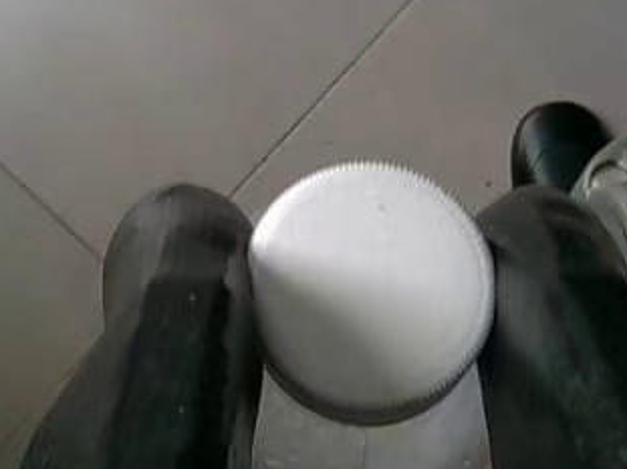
**The bottle @ (x=373, y=290) — depth? A rough figure will do.**
3 inches.

**Point (x=462, y=19) — depth? A rough figure will do.**
24 inches.

**Point (x=490, y=31) — depth? A rough figure will do.**
24 inches.

**Point (x=406, y=226) — depth? A rough figure will do.**
3 inches.

